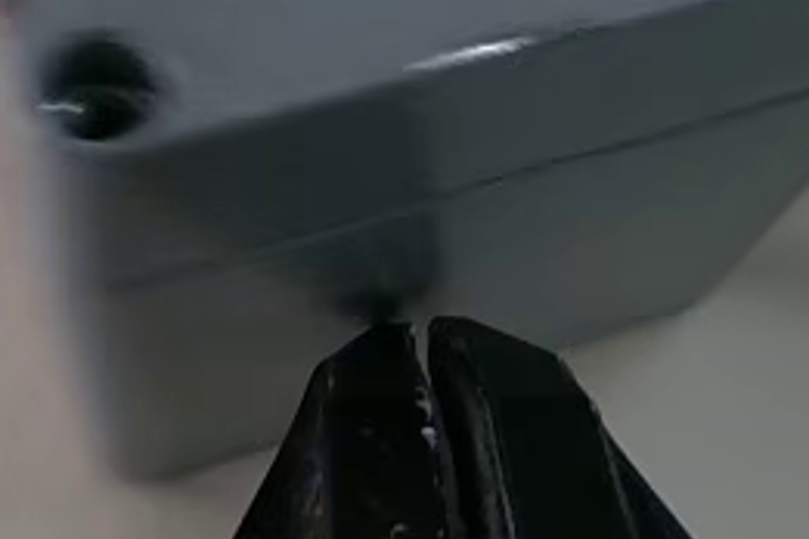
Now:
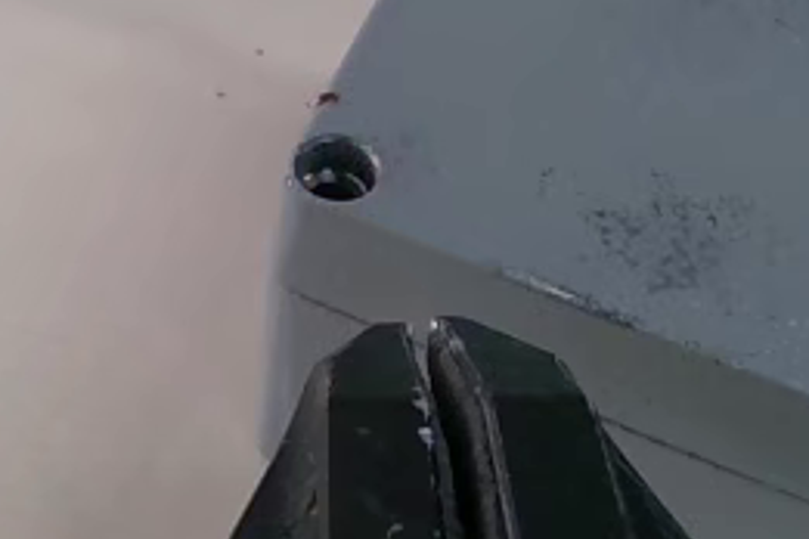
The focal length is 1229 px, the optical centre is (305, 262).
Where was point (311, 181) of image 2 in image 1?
moved
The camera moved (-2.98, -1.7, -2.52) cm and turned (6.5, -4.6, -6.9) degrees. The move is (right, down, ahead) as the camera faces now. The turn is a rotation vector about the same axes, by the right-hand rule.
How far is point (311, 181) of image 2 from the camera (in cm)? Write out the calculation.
Match in image 1: it moved, so can't triangulate
Depth by eye ≈ 11.4 cm
